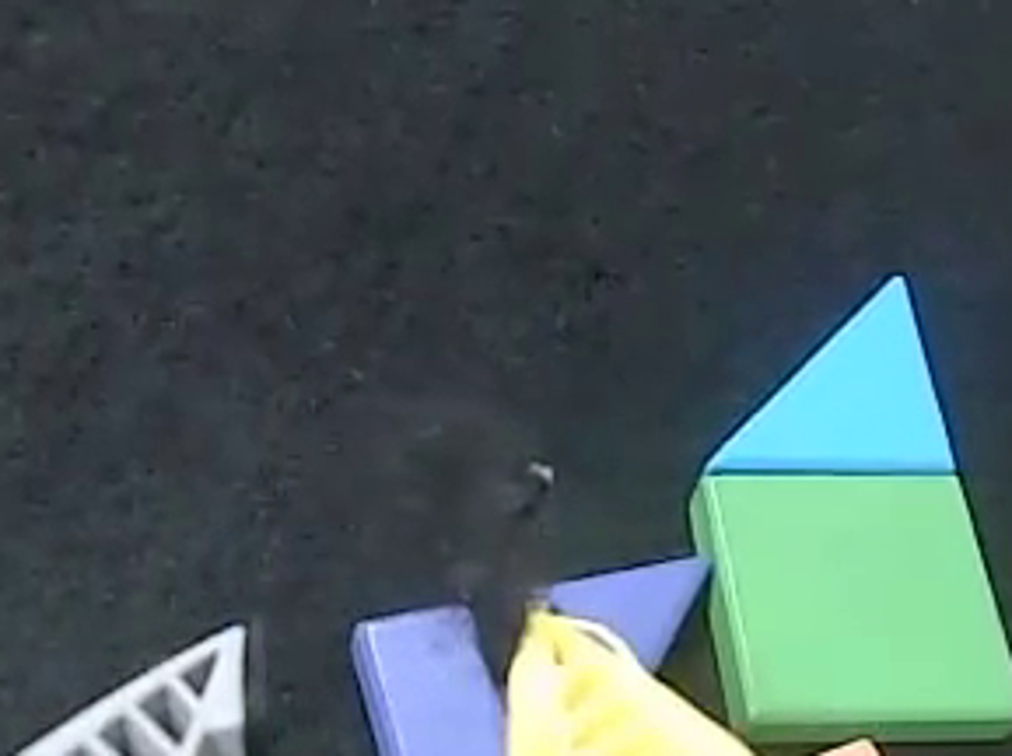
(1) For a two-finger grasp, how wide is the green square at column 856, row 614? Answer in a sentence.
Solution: To grasp the green square at column 856, row 614, the gripper must open about 35 mm.
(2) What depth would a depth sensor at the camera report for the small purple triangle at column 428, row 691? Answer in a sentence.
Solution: The distance between the lens and the small purple triangle at column 428, row 691 is 185 mm.
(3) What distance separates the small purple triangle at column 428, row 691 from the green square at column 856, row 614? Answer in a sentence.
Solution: Going straight from the small purple triangle at column 428, row 691 to the green square at column 856, row 614 covers 54 mm.
